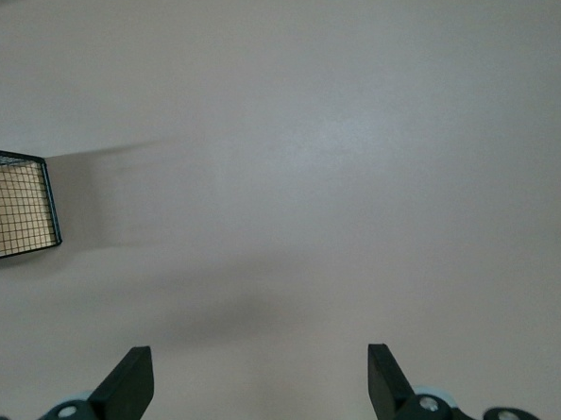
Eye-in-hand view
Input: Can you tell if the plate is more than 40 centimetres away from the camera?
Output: Plate not found.
